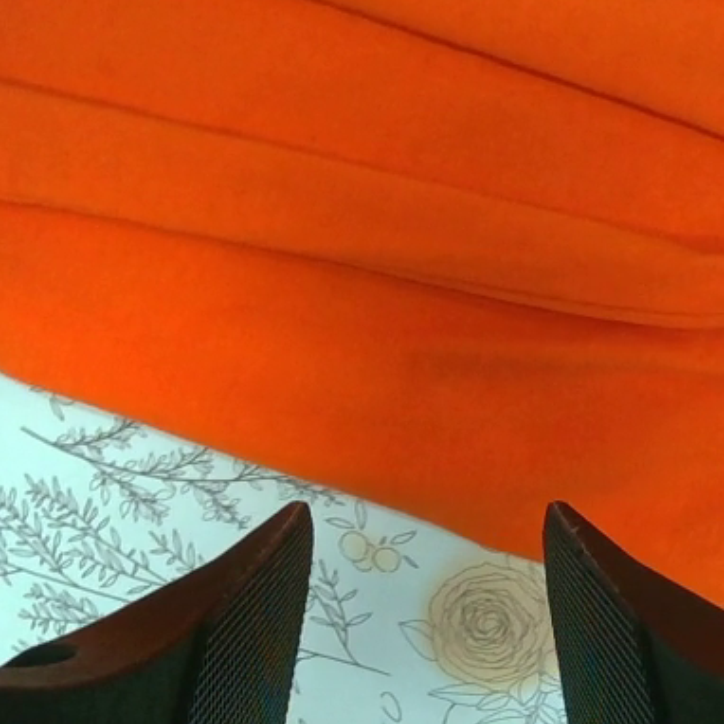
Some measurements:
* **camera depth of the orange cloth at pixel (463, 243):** 20 centimeters
